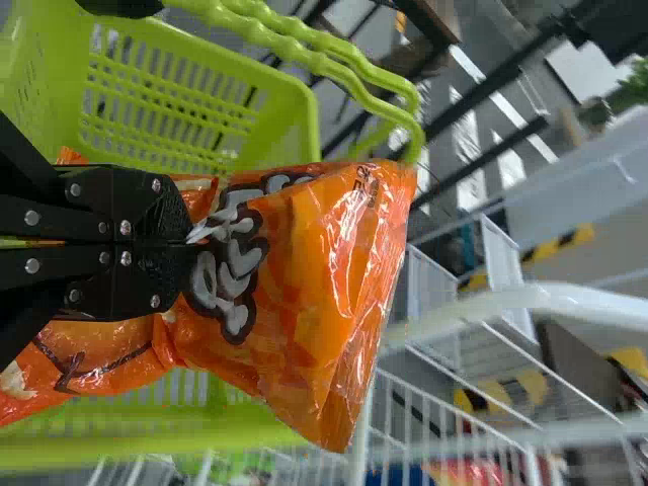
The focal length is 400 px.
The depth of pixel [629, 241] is 1.6 m.
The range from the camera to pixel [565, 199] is 2.0 m.
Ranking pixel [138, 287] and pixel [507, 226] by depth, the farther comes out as pixel [507, 226].
